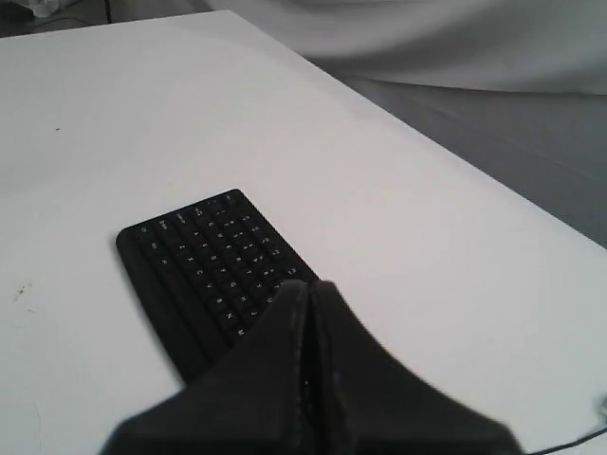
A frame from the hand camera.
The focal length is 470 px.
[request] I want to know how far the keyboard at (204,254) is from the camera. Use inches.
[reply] 17.7in
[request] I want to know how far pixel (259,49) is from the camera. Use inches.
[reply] 34.8in
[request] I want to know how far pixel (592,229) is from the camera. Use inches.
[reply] 28.4in
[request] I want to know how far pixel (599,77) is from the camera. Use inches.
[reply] 24.0in
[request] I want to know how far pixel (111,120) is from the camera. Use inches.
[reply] 25.1in
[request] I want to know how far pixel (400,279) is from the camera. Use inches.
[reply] 19.0in
